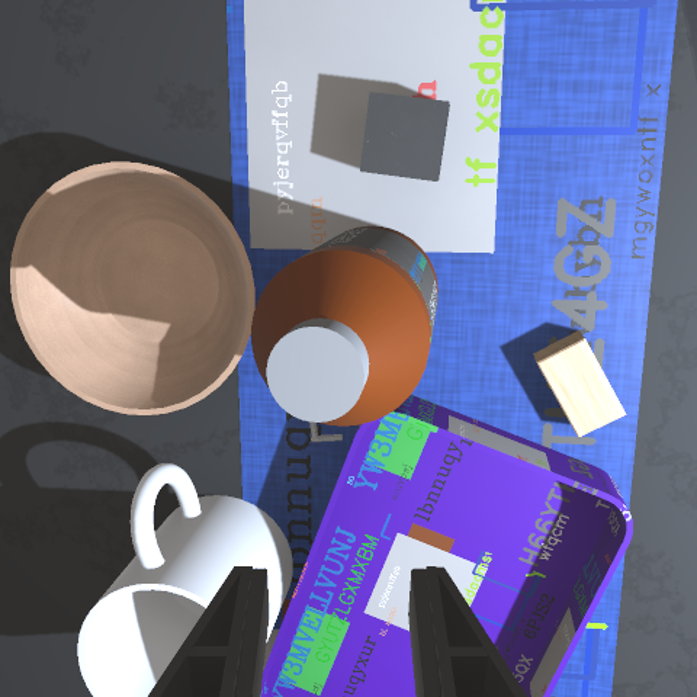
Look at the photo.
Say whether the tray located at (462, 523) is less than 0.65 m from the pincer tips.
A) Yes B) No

A) Yes

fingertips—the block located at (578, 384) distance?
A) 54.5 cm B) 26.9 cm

B) 26.9 cm

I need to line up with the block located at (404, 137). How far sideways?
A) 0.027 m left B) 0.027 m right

B) 0.027 m right

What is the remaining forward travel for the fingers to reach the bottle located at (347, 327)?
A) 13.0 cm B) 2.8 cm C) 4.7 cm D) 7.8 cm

A) 13.0 cm

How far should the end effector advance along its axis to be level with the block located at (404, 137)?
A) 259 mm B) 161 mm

A) 259 mm

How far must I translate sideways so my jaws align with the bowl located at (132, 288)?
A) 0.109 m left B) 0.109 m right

A) 0.109 m left

